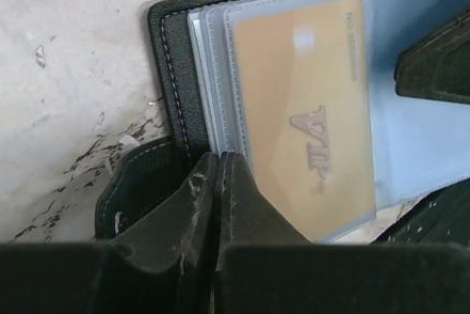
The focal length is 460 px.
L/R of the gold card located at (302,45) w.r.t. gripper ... right
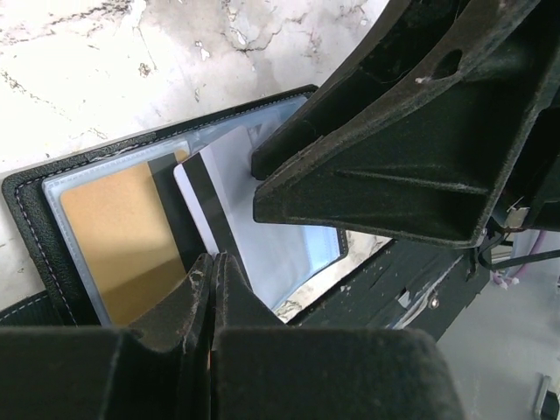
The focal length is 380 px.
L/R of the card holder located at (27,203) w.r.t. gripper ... left
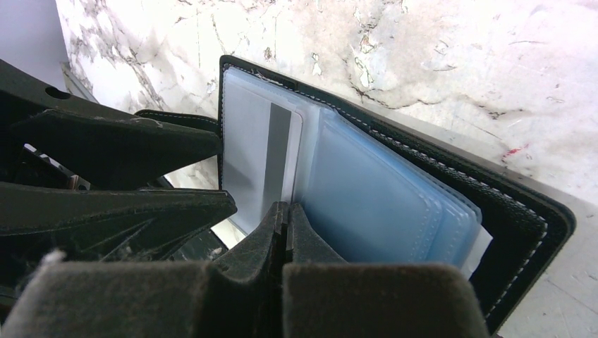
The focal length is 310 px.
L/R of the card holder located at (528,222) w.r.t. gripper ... right
